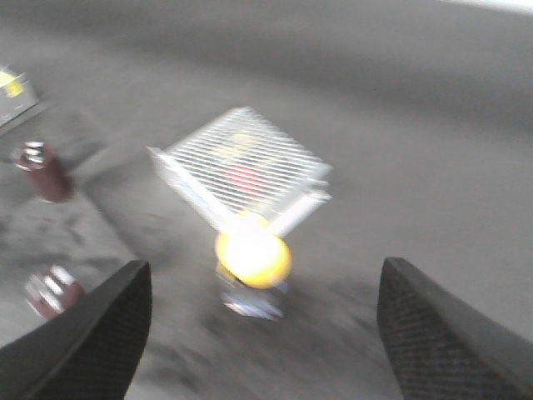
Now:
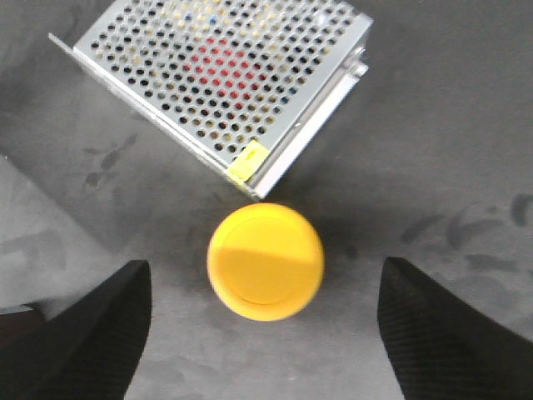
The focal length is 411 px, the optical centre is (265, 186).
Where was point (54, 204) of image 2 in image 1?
[121, 242]
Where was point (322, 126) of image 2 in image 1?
[294, 221]
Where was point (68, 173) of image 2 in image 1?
[134, 225]
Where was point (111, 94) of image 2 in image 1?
[168, 187]
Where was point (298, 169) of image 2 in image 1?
hidden
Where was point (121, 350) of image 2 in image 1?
on the gripper
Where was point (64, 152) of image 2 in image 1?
[134, 214]
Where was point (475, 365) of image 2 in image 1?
on the gripper
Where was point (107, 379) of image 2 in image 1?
on the gripper
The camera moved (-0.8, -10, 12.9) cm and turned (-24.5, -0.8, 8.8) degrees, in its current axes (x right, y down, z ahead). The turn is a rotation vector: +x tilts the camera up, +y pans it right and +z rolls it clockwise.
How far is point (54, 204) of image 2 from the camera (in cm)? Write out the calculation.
Match in image 1: (121, 242)
Lens distortion: small
Corrected for the turn = (121, 242) rotated by (24.5, 0.8, -8.8) degrees = (121, 85)
Shift in y = 85 - 204 = -119 px
Pixels from centre = 85 - 186 = -101 px
Depth = (focal length * move down - pixels from centre * move ahead) / shift = (411 * (-10) - (-101) * 12.9) / (-119) = (-4110 - (-1302.9)) / (-119) = -2807.1 / (-119) = 23.6 cm
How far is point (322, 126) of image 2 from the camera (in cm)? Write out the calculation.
Match in image 1: (294, 221)
Lens distortion: small
Corrected for the turn = (294, 221) rotated by (24.5, 0.8, -8.8) degrees = (293, 34)
Shift in y = 34 - 126 = -92 px
Pixels from centre = 34 - 186 = -152 px
Depth = (focal length * move down - pixels from centre * move ahead) / shift = (411 * (-10) - (-152) * 12.9) / (-92) = (-4110 - (-1960.8)) / (-92) = -2149.2 / (-92) = 23.4 cm
